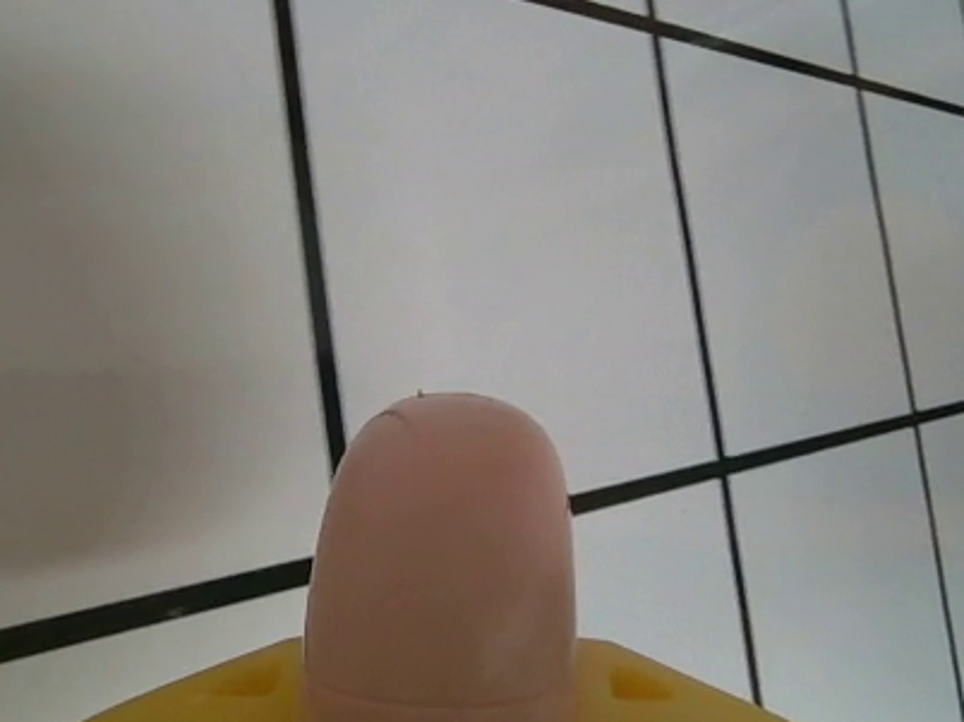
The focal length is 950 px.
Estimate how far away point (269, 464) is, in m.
0.14
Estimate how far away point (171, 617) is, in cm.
12.3
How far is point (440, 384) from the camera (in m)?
0.16
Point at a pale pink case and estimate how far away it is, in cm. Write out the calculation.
Location: (440, 584)
Endpoints: (305, 654), (574, 654)
Apparent size = 574 - 305 = 269 px
Real size ~ 1.9 cm
Depth = focal length * real size / apparent size = 950 * 1.9 / 269 = 6.7 cm
